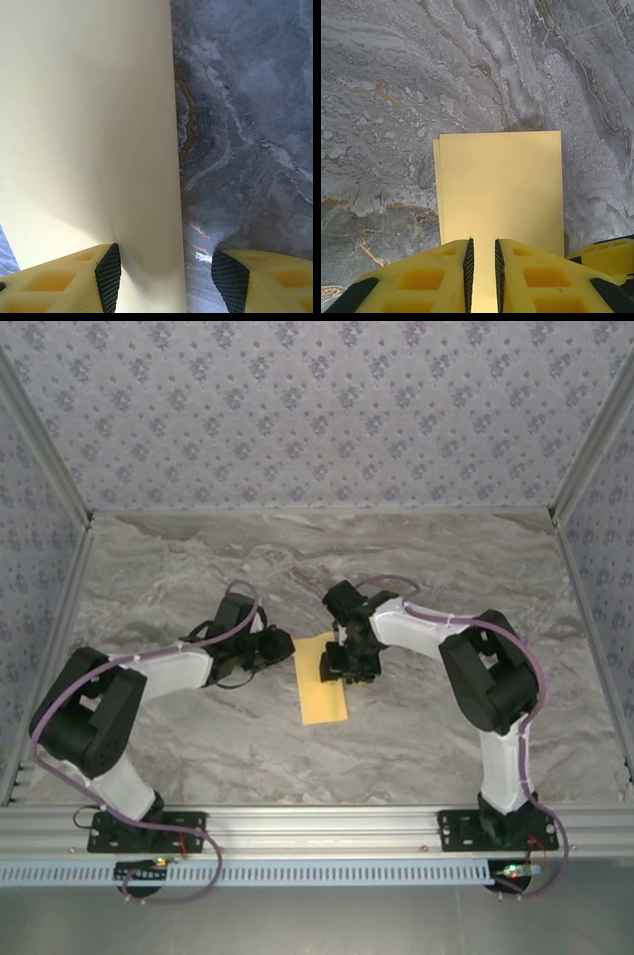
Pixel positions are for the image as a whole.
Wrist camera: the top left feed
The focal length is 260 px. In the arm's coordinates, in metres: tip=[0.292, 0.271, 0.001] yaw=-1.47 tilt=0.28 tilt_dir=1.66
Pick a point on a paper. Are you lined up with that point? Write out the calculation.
Paper: at (71, 131)
Where the gripper would land: (172, 252)
Gap right in the image ≈ -0.032 m
Gap up in the image ≈ 0.045 m
Image right, in the arm's axes = (cos(yaw), sin(yaw)) = (cos(-1.47), sin(-1.47)) = (0.101, -0.995)
Image up, in the arm's axes = (-sin(yaw), cos(yaw)) = (0.995, 0.101)
Move = gap right × image right + gap up × image up = -0.032 × (0.101, -0.995) + 0.045 × (0.995, 0.101) = (0.042, 0.036) m
Goal = tip + move = (0.292, 0.271) + (0.042, 0.036) = (0.334, 0.307) m
Distance to move = √(0.042² + 0.036²) = 0.055 m
Lined up (within 0.02 m)? 0.055 ≥ 0.02, so no
